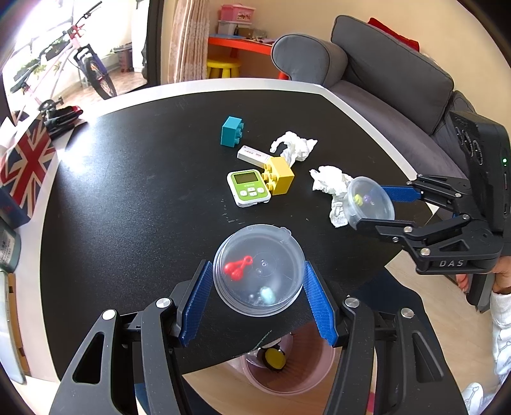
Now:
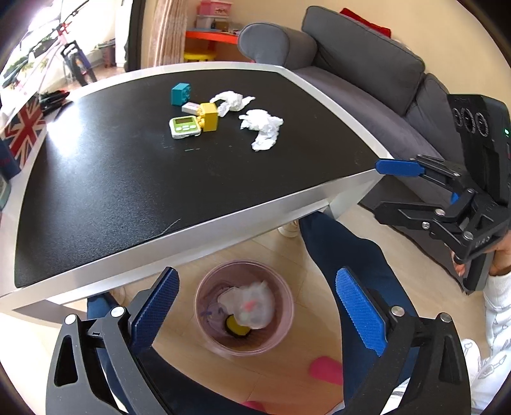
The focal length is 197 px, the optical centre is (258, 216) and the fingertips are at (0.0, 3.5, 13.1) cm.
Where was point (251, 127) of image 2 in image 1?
[326, 191]
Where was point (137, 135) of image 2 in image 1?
[187, 196]
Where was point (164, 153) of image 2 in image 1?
[232, 231]
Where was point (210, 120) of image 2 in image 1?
[282, 183]
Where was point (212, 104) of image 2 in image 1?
[282, 159]
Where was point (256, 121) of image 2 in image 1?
[331, 182]
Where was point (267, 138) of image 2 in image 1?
[342, 206]
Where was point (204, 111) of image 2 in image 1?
[276, 172]
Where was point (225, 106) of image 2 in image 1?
[290, 155]
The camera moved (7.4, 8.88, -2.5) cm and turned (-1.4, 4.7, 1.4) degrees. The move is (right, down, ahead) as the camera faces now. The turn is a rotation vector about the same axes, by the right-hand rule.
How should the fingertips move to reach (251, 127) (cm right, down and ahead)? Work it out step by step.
Same point in image 1: (326, 191)
Lens distortion: too large to triangulate
Depth ≈ 26.3 cm
Right of the camera ≈ -1.0 cm
Down from the camera ≈ -12.8 cm
From the fingertips = (right, down, depth) - fingertips = (-1.0, -12.8, 26.3) - (0.0, 3.5, 13.1) = (-1.0, -16.3, 13.2) cm
Would closing now pinch that exact spot? no
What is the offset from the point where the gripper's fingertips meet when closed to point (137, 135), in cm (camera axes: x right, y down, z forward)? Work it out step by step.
Same point in image 1: (187, 196)
Lens distortion: too large to triangulate
Depth ≈ 22.0 cm
Right of the camera ≈ -16.8 cm
Down from the camera ≈ -11.4 cm
From the fingertips = (right, down, depth) - fingertips = (-16.8, -11.4, 22.0) - (0.0, 3.5, 13.1) = (-16.8, -14.9, 8.9) cm
Would closing now pinch that exact spot? no
